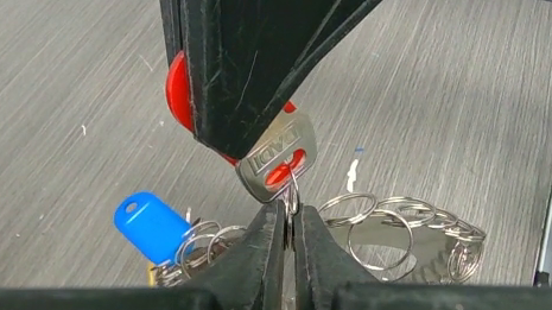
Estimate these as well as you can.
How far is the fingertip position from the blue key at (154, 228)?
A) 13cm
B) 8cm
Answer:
B
